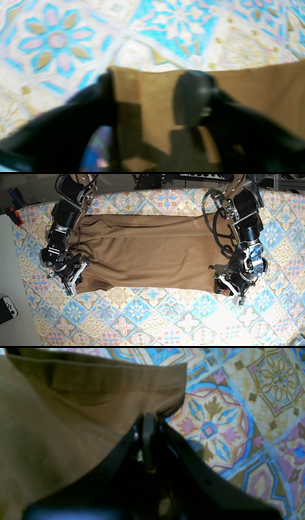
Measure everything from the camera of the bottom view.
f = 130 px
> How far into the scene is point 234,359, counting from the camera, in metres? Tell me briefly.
The distance between the lens and point 234,359 is 0.122m.
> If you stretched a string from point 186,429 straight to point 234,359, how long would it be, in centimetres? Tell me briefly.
The segment joining point 186,429 and point 234,359 has a length of 8.1cm.
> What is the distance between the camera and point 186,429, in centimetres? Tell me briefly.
In this image, the depth of point 186,429 is roughly 12.0cm.
